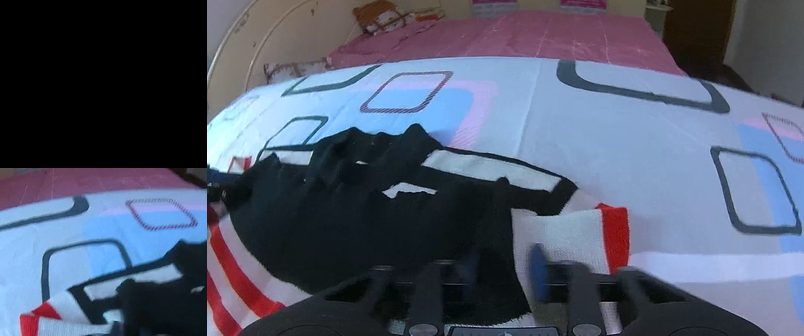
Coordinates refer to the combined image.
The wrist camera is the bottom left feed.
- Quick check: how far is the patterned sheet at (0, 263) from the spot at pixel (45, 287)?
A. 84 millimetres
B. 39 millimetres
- A
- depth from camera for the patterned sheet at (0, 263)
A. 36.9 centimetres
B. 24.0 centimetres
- B
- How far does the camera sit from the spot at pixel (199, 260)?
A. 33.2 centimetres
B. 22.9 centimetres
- B
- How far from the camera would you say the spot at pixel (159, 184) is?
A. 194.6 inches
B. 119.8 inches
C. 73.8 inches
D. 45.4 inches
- D
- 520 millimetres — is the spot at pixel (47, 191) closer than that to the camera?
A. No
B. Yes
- A
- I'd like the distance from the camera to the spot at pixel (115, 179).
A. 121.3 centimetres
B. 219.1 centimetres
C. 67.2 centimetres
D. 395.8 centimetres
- A
